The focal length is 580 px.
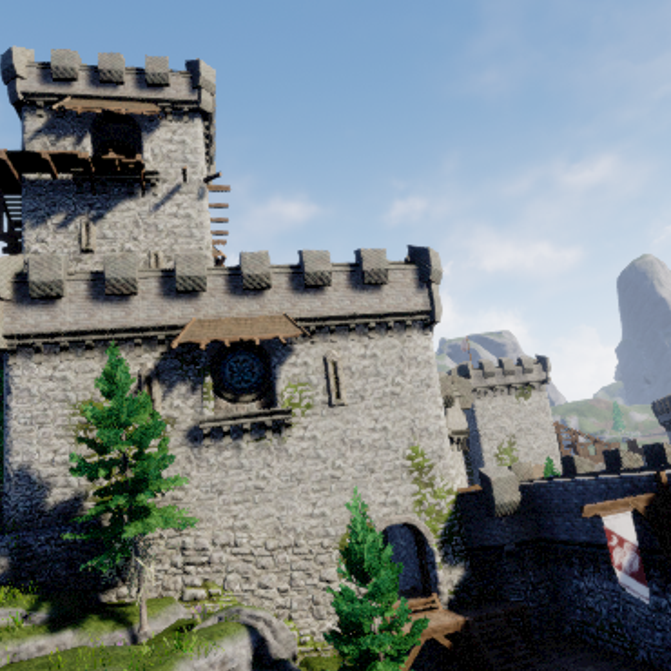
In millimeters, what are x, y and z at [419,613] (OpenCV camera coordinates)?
(3848, 12476, 25609)

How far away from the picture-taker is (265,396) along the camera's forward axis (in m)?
28.0

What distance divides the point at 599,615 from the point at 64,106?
3797 cm

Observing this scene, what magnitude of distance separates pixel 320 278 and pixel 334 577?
13981 mm

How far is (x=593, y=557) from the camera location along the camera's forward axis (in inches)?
921

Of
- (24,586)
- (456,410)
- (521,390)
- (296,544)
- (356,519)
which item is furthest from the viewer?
(521,390)

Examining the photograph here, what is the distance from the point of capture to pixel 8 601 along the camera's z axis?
21.5m

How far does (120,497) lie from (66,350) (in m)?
8.77

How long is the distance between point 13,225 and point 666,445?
125 feet

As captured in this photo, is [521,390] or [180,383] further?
[521,390]

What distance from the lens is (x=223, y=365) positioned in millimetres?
28553

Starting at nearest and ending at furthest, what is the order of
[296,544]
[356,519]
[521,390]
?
1. [356,519]
2. [296,544]
3. [521,390]

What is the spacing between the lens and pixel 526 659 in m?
22.0

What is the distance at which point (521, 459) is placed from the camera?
63.5 metres

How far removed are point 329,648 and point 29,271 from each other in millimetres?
20569

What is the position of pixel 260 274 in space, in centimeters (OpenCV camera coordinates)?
(-350, -288, 2834)

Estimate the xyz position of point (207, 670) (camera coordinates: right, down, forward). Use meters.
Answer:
(-3.81, 10.20, 17.95)

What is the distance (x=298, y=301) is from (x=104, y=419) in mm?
10617

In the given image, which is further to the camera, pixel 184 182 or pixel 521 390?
pixel 521 390

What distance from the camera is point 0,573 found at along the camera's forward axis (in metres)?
22.9

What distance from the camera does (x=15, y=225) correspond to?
3703 cm

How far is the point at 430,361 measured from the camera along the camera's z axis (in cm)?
2980
